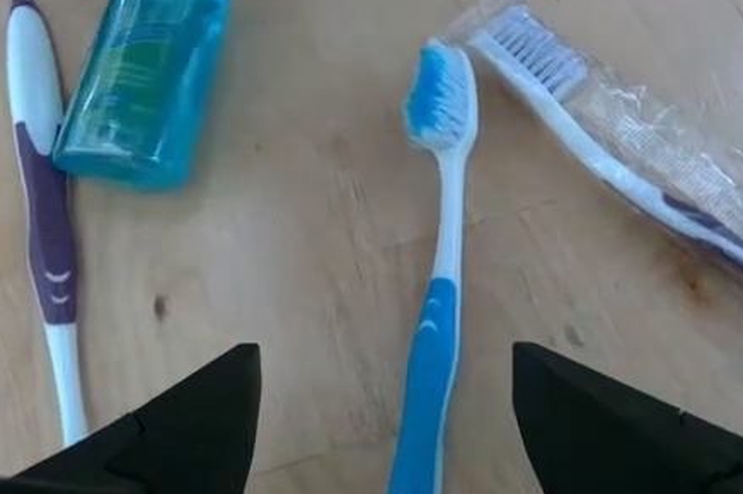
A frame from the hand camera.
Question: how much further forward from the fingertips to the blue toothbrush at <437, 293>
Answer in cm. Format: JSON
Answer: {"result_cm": 2.5}

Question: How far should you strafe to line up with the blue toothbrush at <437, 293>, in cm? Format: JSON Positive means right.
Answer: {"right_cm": 1.5}

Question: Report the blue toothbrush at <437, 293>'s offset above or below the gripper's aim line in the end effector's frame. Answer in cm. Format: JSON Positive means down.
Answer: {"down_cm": -0.4}

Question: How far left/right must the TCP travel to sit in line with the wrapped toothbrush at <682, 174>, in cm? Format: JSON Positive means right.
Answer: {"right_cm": 7.4}

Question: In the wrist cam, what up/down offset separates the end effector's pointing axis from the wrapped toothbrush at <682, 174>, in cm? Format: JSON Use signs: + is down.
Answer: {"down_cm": -3.1}

